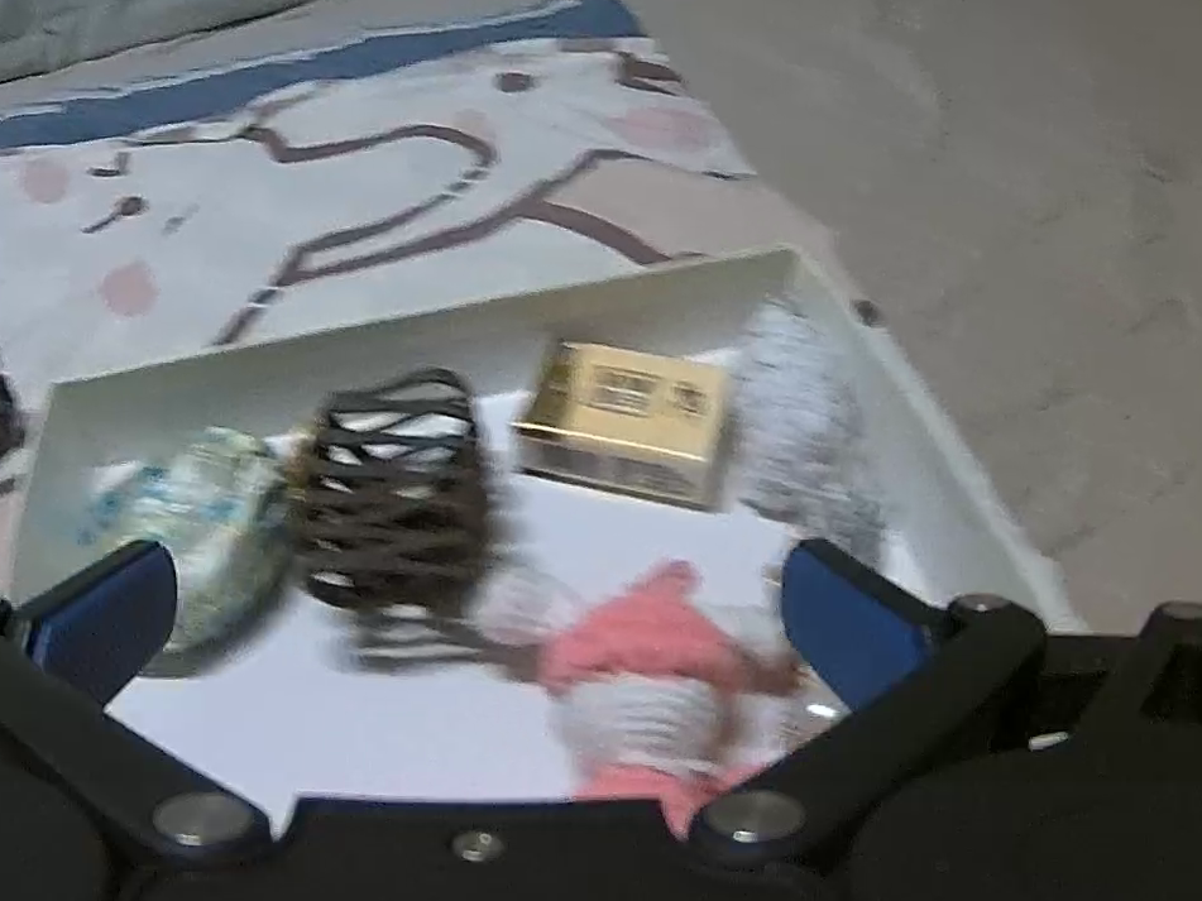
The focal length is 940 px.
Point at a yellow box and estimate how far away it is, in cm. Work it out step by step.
Position in the image: (625, 421)
Edges: (529, 404), (722, 439)
Span in pixels = √((722 - 529)² + (439 - 404)²) = 196 px
True span ≈ 7.3 cm
Distance = focal length · true span / span in pixels = 940 · 7.3 / 196 = 35.0 cm
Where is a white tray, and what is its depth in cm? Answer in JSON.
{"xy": [287, 718], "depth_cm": 28.8}
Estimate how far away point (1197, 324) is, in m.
0.41
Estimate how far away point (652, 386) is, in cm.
35.5
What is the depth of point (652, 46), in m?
0.59
